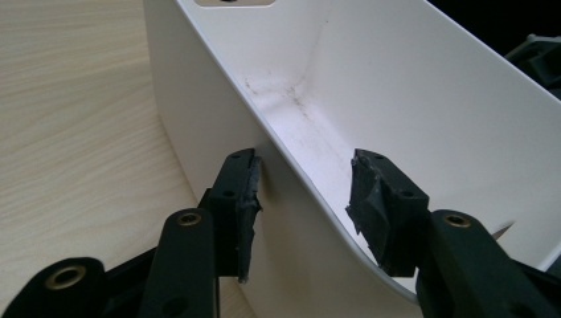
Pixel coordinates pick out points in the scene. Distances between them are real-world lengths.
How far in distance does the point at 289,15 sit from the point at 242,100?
0.21 meters

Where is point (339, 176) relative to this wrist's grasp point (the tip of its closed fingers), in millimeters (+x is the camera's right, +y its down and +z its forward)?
(45, 9, 154)

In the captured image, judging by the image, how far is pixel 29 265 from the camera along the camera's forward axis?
17.6cm

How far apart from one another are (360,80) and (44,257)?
11.45 inches

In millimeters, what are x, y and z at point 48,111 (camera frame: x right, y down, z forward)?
(-199, -41, 244)

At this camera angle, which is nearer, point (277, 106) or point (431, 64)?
point (431, 64)

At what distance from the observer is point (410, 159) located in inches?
10.39

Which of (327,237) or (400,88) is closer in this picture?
(327,237)

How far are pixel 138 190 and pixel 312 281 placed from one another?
0.582 feet

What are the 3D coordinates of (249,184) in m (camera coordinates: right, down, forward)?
(-0.009, 0.008, 0.086)

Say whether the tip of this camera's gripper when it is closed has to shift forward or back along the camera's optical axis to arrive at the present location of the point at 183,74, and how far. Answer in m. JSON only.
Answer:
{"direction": "forward", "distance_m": 0.060}

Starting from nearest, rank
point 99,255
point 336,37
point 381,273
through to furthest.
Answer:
point 381,273 → point 99,255 → point 336,37

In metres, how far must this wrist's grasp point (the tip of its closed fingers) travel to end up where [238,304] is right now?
0.12

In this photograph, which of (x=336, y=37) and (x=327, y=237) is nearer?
(x=327, y=237)

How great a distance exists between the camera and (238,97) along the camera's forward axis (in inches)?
4.32

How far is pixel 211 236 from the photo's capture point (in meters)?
0.06

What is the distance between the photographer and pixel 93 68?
287 millimetres

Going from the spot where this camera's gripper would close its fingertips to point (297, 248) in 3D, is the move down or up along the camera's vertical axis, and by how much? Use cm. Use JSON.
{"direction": "down", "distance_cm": 2.3}

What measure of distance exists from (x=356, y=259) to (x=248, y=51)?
0.832 ft

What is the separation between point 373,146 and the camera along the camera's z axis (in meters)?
0.28

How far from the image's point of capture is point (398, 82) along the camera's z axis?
0.859 ft

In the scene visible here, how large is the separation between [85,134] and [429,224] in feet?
0.87

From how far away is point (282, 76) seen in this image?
1.032ft

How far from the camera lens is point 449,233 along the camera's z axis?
0.208 ft

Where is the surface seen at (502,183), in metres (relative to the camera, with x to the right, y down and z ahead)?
(0.169, 0.018, 0.217)

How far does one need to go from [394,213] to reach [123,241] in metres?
0.19

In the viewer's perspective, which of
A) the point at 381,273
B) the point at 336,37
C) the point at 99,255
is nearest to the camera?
the point at 381,273
